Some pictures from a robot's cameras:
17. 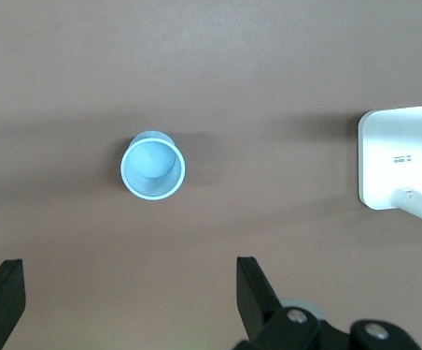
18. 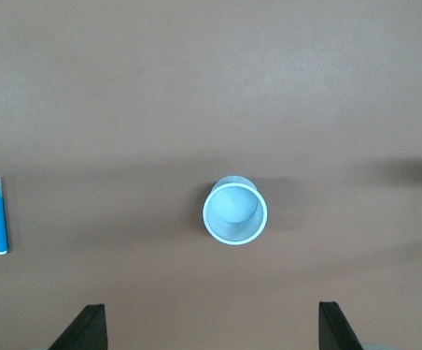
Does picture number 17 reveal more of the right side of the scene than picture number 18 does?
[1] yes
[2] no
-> 1
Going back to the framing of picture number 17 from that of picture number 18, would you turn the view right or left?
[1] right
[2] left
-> 1
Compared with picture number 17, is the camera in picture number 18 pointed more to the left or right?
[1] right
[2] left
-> 2
